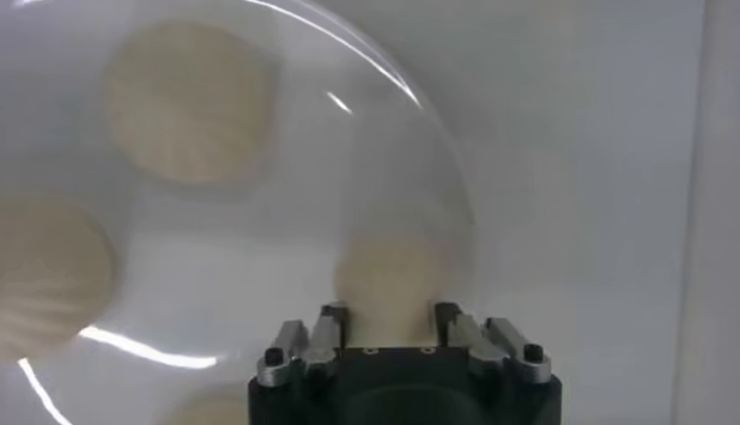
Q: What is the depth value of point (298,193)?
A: 9.9 inches
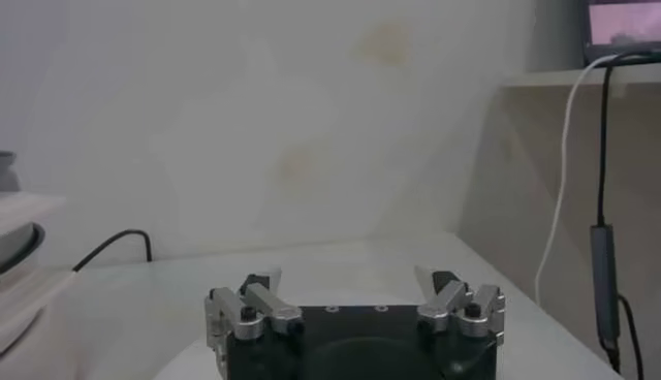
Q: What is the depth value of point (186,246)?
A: 22.1 inches
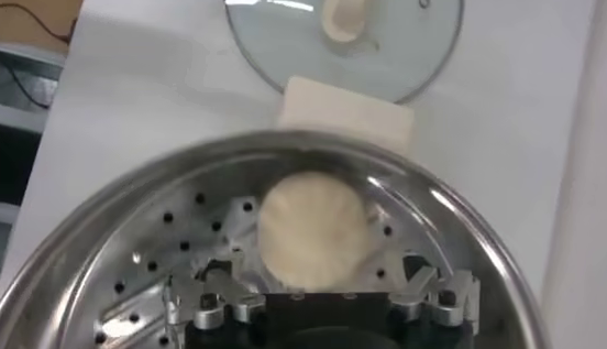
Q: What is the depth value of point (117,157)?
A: 15.0 inches
